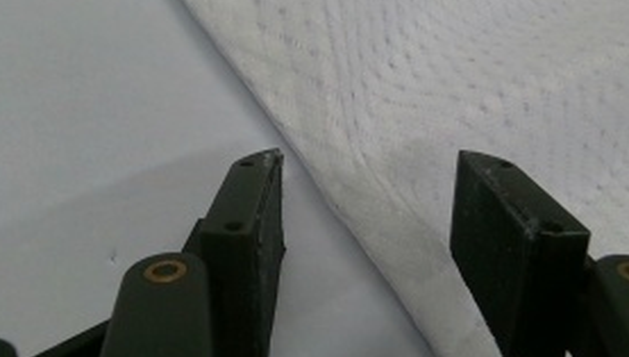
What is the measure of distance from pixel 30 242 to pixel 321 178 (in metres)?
0.063

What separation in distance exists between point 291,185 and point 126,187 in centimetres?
3.8

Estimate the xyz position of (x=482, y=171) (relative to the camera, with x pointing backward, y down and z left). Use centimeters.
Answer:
(-8.7, -0.1, -3.0)

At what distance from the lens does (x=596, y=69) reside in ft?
0.474

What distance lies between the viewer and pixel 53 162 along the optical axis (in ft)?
0.366

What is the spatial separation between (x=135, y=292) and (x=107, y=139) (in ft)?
0.205

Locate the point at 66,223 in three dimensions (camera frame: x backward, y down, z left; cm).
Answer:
(-10.8, 1.0, 5.4)

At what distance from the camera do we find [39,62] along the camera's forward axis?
0.393 feet

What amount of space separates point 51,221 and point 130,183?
0.060 ft

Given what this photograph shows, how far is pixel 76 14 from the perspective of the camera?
12.6 centimetres

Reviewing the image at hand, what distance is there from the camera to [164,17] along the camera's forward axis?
131 millimetres

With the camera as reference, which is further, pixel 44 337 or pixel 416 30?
pixel 416 30

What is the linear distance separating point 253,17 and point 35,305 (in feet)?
0.282

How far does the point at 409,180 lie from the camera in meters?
0.111

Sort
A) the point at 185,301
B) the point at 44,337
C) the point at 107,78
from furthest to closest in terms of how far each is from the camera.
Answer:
the point at 107,78 > the point at 44,337 > the point at 185,301

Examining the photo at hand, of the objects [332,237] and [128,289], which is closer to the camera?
[128,289]

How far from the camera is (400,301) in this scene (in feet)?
0.353

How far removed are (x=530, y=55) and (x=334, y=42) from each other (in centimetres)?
6.1

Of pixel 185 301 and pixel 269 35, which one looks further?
pixel 269 35

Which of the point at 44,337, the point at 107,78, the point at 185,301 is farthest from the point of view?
the point at 107,78

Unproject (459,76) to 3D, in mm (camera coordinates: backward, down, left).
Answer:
(-130, -27, -38)

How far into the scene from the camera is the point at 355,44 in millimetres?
126

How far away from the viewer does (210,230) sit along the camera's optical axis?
71mm
